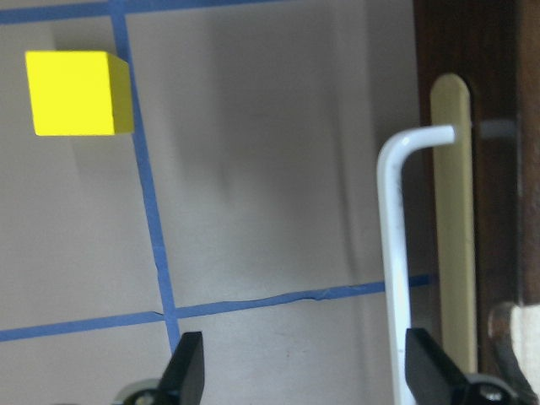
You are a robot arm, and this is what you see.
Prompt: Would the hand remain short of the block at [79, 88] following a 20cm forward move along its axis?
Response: nope

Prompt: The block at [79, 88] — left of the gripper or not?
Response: yep

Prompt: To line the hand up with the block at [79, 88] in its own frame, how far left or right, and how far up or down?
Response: 13.4cm left; 12.0cm up

